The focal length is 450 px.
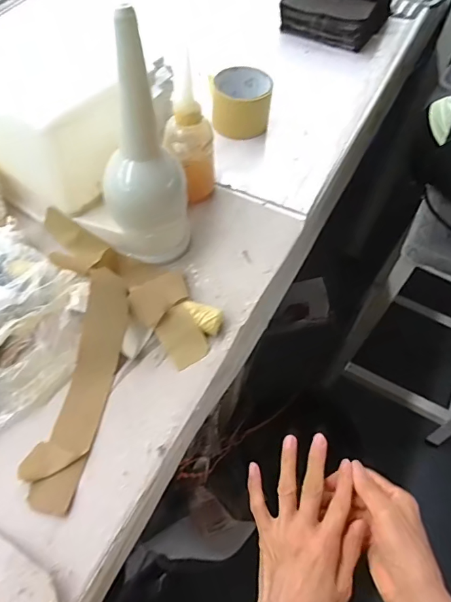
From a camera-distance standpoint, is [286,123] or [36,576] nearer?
[36,576]

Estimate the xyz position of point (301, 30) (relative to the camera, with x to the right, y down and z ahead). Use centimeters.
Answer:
(13.1, -46.9, 80.5)

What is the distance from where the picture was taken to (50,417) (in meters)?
0.422

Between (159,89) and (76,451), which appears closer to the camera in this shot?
(76,451)

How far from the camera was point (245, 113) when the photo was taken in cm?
64.0

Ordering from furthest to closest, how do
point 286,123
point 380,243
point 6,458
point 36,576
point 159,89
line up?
point 380,243, point 286,123, point 159,89, point 6,458, point 36,576

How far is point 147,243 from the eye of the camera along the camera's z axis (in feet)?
1.599

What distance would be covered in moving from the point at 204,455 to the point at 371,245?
0.861 m

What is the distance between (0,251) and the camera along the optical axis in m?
0.482

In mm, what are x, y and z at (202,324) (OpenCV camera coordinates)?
(-24, 24, 457)

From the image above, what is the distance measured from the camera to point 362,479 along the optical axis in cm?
44.4

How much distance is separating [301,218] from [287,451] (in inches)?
10.99

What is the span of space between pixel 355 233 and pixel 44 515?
123.5 cm

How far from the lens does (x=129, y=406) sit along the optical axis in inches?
16.73

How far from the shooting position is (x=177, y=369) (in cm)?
44.9

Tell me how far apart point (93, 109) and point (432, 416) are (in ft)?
3.423

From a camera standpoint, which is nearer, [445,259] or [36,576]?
[36,576]

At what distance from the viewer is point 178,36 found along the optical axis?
84.6 centimetres

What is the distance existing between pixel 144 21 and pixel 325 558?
92.6cm

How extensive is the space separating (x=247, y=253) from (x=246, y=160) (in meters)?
0.213

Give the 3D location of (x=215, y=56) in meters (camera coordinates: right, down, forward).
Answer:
(-0.019, -0.429, 0.804)

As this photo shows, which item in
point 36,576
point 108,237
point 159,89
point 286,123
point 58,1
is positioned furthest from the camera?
point 58,1

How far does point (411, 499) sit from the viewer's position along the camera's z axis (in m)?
0.423
